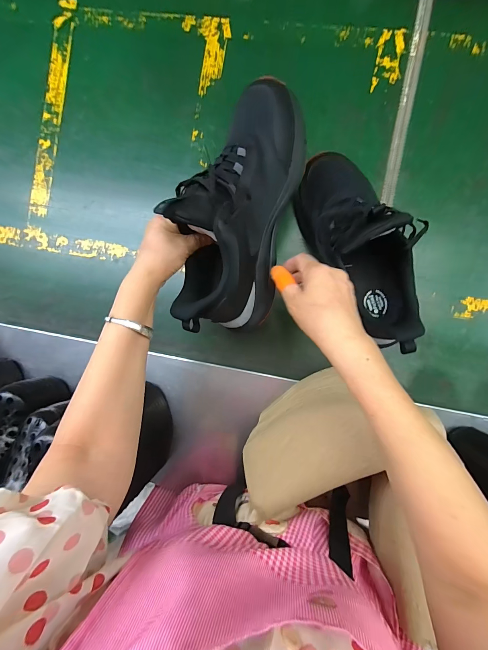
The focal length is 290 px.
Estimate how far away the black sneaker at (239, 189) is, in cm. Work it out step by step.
Edges: (255, 80), (194, 333)
Real size across the line of sight ≈ 31.3 cm
Size in pixels = sqrt((255 - 194)^2 + (333 - 80)^2) = 260 px
Distance = focal length * real size / size in pixels = 290 * 31.3 / 260 = 34.9 cm
